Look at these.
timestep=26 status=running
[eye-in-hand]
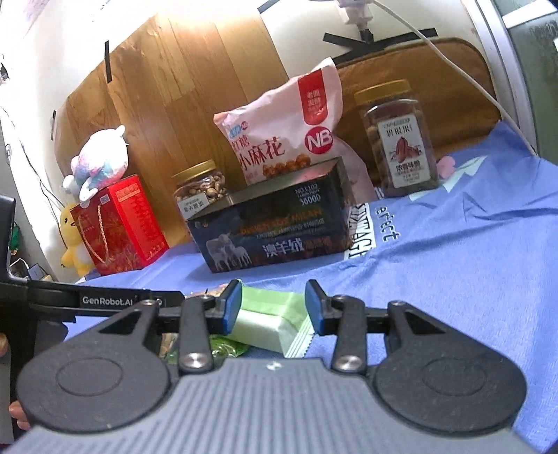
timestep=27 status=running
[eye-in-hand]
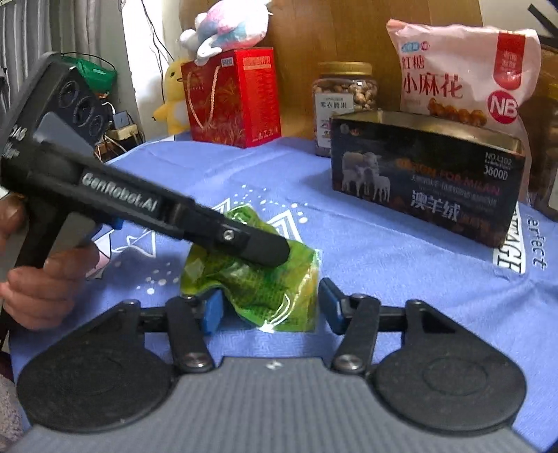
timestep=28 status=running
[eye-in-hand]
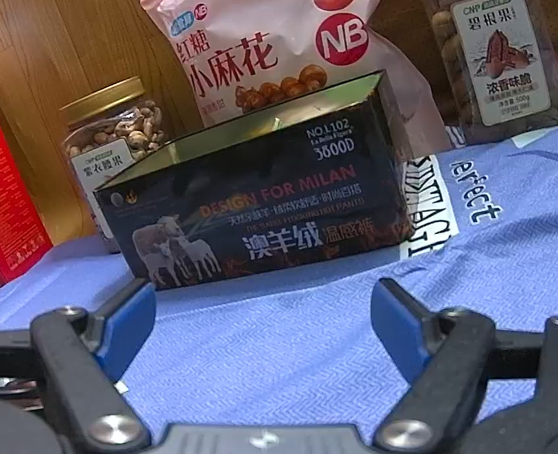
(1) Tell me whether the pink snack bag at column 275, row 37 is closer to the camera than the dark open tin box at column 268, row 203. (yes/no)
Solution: no
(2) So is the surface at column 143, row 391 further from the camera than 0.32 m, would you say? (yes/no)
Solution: no
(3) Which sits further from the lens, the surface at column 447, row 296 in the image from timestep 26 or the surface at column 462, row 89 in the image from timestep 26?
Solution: the surface at column 462, row 89 in the image from timestep 26
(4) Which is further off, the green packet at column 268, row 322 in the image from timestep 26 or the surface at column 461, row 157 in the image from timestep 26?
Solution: the surface at column 461, row 157 in the image from timestep 26
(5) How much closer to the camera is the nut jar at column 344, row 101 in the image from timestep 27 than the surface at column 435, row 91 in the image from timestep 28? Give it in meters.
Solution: 0.065 m
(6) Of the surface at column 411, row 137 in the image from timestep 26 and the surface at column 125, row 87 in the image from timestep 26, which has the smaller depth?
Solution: the surface at column 411, row 137 in the image from timestep 26
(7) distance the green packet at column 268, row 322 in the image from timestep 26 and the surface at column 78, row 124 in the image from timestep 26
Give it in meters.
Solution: 0.746 m
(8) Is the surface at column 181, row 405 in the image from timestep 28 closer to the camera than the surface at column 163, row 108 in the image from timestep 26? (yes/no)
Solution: yes
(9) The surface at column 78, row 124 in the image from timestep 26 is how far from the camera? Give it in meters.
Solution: 0.534 m
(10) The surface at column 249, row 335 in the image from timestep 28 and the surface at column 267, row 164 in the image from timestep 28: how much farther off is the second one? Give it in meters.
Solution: 0.039 m
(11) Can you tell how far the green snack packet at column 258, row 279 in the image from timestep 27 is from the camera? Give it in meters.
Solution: 0.137 m
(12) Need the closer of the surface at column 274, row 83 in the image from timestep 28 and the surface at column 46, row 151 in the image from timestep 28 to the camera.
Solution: the surface at column 274, row 83 in the image from timestep 28
